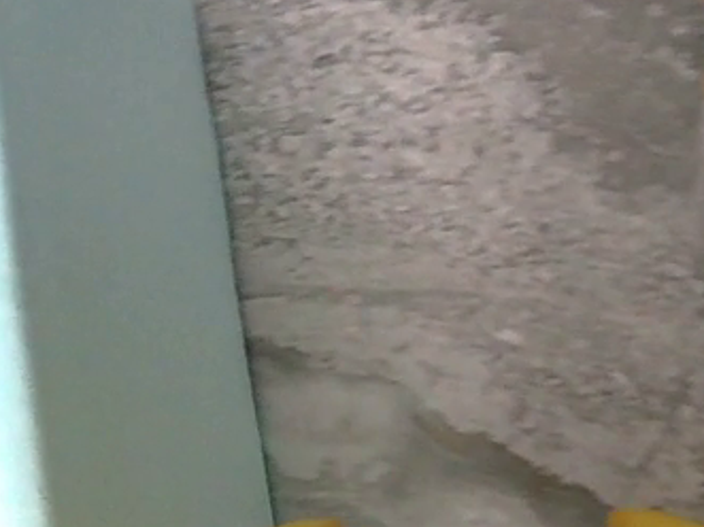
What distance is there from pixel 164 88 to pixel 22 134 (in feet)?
0.089

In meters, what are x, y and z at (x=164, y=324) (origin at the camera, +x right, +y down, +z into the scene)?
(-0.023, 0.008, 0.108)

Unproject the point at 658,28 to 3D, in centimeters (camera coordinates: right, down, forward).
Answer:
(3.6, -2.8, 9.4)

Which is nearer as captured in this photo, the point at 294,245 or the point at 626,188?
the point at 626,188

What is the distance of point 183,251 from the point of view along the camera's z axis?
4.48 inches

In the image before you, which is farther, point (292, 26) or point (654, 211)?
point (292, 26)

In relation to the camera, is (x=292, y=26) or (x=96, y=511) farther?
(x=292, y=26)

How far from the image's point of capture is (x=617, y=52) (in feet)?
0.317

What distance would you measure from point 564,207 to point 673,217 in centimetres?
1.3

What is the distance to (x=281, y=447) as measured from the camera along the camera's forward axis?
4.88 inches

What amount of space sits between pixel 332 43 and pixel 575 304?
4.9cm

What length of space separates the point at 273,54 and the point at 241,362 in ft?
0.145

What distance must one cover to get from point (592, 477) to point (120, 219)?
66mm

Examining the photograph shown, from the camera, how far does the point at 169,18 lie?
11.8 centimetres

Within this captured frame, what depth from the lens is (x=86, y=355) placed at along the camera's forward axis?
9.5 centimetres

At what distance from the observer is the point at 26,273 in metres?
0.090

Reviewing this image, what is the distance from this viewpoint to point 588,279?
100mm

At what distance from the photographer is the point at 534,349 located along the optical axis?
104 millimetres

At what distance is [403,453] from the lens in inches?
4.49

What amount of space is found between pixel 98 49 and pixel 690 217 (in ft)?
0.242

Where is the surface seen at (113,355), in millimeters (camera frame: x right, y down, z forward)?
(-27, 11, 100)
